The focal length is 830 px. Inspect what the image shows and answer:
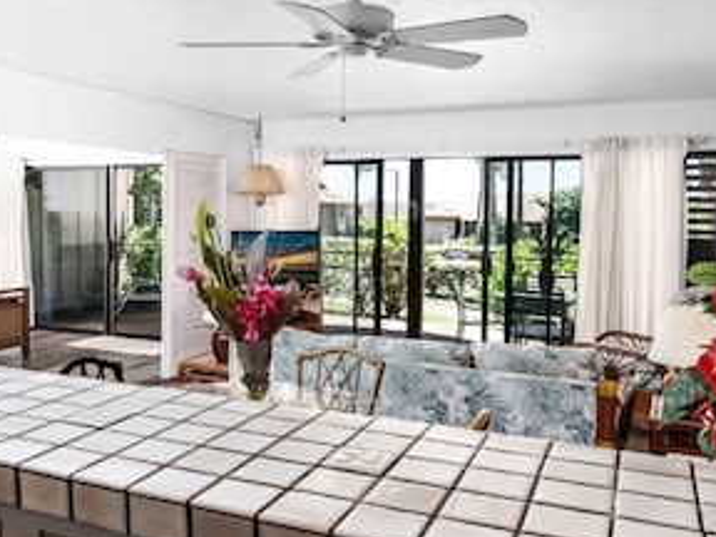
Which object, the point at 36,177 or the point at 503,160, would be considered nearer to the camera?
the point at 503,160

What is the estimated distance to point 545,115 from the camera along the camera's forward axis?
293 inches

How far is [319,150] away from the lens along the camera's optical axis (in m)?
8.12

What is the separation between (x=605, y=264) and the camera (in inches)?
283

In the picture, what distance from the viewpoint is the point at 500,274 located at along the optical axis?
7617 millimetres

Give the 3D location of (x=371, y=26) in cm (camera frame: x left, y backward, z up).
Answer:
(-4, -350, 96)

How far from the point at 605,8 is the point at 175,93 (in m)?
3.64

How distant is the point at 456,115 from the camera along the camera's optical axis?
7.65m

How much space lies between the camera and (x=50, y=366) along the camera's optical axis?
307 inches

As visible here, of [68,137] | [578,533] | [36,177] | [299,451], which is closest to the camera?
[578,533]

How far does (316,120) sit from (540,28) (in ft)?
12.6

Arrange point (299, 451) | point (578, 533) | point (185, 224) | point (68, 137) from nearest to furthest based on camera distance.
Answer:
point (578, 533)
point (299, 451)
point (68, 137)
point (185, 224)

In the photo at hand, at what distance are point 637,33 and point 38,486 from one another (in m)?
4.56

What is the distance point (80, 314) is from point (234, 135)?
3301 mm

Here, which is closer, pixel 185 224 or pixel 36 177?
pixel 185 224

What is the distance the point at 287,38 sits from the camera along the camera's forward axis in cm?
477

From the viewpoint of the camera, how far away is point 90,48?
5.02 metres

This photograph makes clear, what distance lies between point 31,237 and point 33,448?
9.72m

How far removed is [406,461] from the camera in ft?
3.15

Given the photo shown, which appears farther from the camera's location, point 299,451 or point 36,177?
point 36,177

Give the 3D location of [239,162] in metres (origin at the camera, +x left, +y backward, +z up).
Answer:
(1.21, -8.43, 1.04)

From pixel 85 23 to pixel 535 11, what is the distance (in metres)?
2.28

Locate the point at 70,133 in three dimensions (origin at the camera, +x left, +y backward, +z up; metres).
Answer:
(2.17, -6.19, 1.01)
